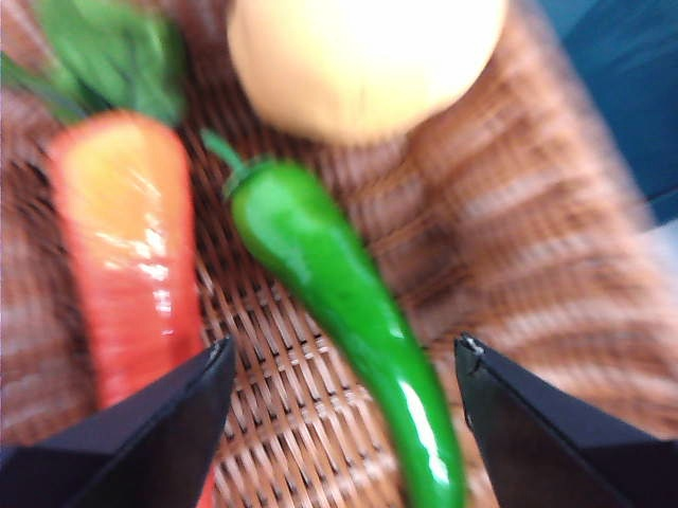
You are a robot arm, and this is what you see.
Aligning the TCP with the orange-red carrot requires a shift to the left.
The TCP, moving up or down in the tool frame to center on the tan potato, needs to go 7.6 centimetres up.
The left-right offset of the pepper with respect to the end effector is 0.3 centimetres left.
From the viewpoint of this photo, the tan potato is 14.0 centimetres away.
